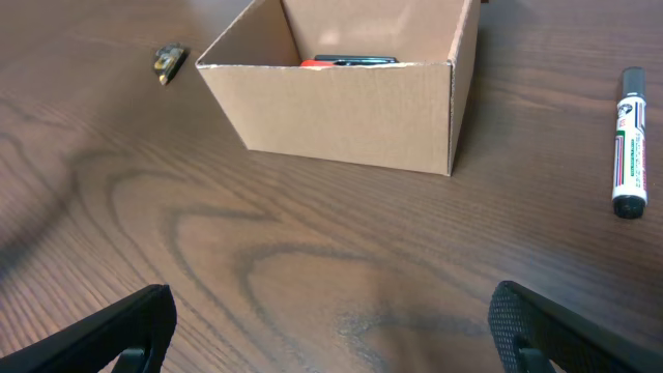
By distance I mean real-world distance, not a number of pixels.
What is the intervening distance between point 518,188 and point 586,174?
1.78 inches

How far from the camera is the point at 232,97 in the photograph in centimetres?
27.5

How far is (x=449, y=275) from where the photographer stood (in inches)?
8.31

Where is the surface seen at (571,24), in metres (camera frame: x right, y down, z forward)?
(0.242, -0.160, 0.331)

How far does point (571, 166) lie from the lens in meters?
0.24

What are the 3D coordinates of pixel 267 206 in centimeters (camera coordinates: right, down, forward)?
(-5.1, 1.8, 28.3)

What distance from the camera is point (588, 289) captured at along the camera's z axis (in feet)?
0.61

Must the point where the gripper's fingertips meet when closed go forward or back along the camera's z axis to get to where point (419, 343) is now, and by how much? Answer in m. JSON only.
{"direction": "forward", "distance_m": 0.097}

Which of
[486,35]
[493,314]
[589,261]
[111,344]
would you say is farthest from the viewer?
[486,35]

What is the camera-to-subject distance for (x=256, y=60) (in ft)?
1.09

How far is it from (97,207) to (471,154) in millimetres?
358

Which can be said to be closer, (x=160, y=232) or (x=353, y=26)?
(x=160, y=232)

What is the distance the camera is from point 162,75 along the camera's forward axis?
470 millimetres

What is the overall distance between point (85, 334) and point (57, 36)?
3.072 ft

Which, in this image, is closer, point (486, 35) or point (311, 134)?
point (311, 134)

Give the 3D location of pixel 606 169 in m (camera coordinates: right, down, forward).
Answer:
(0.191, -0.011, 0.228)

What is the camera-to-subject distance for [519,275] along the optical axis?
0.658 feet

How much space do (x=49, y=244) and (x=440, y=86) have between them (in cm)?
37.9

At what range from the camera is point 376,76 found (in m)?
0.21

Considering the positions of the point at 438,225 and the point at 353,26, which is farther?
the point at 353,26

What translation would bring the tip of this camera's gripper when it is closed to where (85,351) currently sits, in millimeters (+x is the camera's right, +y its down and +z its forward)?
(-46, -3, -31)

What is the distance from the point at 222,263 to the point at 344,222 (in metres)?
0.10

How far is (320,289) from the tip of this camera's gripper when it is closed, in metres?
0.14

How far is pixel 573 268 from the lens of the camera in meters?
0.20

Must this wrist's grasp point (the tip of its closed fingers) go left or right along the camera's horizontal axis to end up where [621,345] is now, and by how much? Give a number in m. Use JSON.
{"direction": "right", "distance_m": 0.055}

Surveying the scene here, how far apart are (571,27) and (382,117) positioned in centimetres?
24.7

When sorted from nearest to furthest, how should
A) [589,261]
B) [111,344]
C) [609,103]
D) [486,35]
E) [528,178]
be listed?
[111,344], [589,261], [528,178], [609,103], [486,35]
